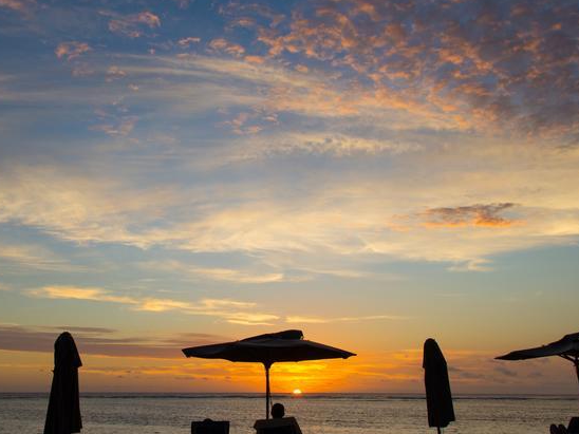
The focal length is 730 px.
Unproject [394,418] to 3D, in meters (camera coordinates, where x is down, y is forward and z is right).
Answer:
(16.75, 62.24, 8.57)

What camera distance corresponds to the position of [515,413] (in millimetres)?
74445

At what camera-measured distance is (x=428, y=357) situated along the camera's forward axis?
14215 millimetres

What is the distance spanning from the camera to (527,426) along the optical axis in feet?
163

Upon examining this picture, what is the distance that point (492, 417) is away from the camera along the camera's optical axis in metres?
62.0

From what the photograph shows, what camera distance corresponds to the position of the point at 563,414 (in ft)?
256

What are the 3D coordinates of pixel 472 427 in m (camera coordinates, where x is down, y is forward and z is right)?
(12.71, 45.91, 10.94)

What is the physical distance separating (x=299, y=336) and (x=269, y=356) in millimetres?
706

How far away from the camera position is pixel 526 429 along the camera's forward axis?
45432 millimetres

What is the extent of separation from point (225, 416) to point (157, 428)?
93.2 feet

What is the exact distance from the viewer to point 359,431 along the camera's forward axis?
143ft

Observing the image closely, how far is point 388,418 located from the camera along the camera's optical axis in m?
62.1

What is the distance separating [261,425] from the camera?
12.1 m

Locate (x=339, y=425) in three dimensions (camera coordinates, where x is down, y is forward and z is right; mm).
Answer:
(14313, 51141, 3343)
